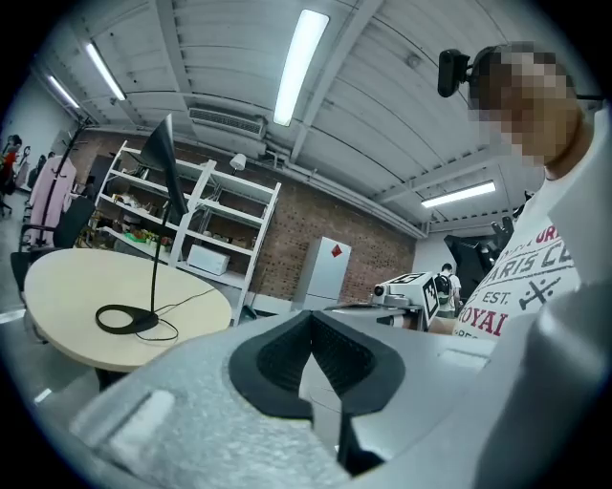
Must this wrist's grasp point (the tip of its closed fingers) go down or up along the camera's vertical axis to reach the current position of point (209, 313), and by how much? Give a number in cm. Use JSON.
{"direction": "down", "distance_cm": 26.8}

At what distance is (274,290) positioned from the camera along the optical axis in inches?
92.99

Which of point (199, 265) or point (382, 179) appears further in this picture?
point (382, 179)

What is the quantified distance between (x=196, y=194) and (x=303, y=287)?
1.93 m

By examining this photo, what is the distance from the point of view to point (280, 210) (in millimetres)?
2481

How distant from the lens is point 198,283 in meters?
0.80

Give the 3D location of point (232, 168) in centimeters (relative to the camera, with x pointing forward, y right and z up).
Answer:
(225.1, -133.0, 131.5)

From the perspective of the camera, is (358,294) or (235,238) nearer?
(235,238)

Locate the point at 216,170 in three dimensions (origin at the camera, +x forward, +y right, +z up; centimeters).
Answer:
(215.7, -160.6, 126.9)

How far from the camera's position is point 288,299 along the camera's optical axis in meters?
2.42

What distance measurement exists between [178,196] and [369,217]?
3.24 m

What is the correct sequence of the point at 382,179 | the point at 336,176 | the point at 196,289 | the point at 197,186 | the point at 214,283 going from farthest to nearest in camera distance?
the point at 336,176 → the point at 382,179 → the point at 214,283 → the point at 197,186 → the point at 196,289

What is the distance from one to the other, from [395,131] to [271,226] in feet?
7.50

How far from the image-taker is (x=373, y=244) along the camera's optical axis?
118.33 inches

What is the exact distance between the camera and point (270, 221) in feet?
7.94

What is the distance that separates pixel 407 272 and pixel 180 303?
4.34 meters

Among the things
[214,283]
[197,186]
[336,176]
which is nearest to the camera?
[197,186]

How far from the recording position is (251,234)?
2.24 metres

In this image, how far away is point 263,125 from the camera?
1.63m

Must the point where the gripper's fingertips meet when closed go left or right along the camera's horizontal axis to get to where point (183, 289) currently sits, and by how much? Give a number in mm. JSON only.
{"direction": "left", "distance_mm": 682}

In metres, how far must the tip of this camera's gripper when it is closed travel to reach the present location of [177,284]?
0.95

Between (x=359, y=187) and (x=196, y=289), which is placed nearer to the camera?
(x=196, y=289)

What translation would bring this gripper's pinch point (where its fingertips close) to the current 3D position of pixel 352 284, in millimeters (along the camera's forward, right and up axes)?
(2688, 908, -810)

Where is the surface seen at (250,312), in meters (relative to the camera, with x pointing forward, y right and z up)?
(2.028, -0.891, -1.109)

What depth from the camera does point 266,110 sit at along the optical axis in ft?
4.70

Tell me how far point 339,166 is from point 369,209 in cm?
106.6

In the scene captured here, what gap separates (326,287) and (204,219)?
2.12 metres
